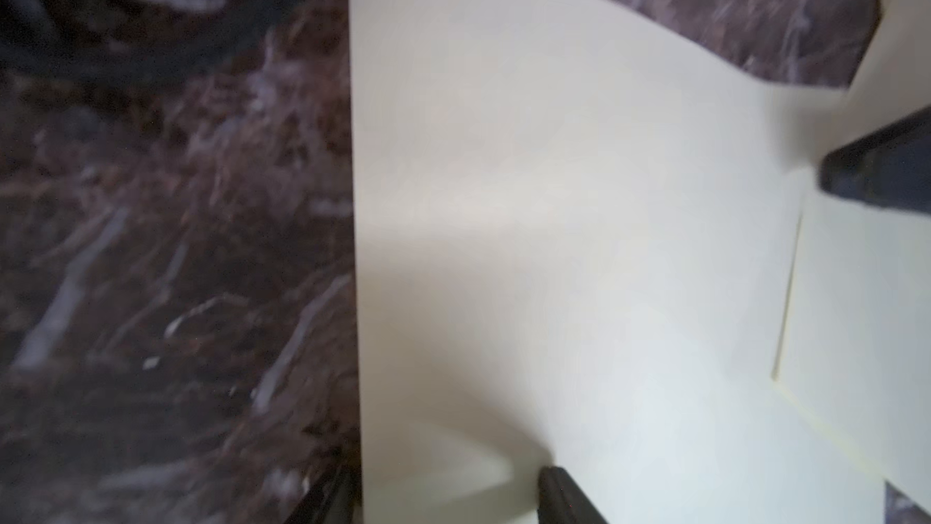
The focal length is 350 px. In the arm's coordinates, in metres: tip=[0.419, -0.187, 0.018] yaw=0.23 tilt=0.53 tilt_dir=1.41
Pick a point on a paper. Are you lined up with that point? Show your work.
Paper: at (585, 175)
Spot straight below the gripper: (439, 471)
Gap right in the image ≈ 0.039 m
Gap up in the image ≈ 0.079 m
Image right, in the arm's axes = (cos(yaw), sin(yaw)) = (cos(0.23), sin(0.23)) = (0.974, 0.228)
Image up, in the arm's axes = (-sin(yaw), cos(yaw)) = (-0.228, 0.974)
Move = gap right · image right + gap up · image up = 0.039 · (0.974, 0.228) + 0.079 · (-0.228, 0.974) = (0.020, 0.086) m
Goal = tip + move = (0.419, -0.187) + (0.020, 0.086) = (0.439, -0.101) m
Distance to move = √(0.020² + 0.086²) = 0.088 m
Lined up (within 0.02 m)? 0.088 ≥ 0.02, so no
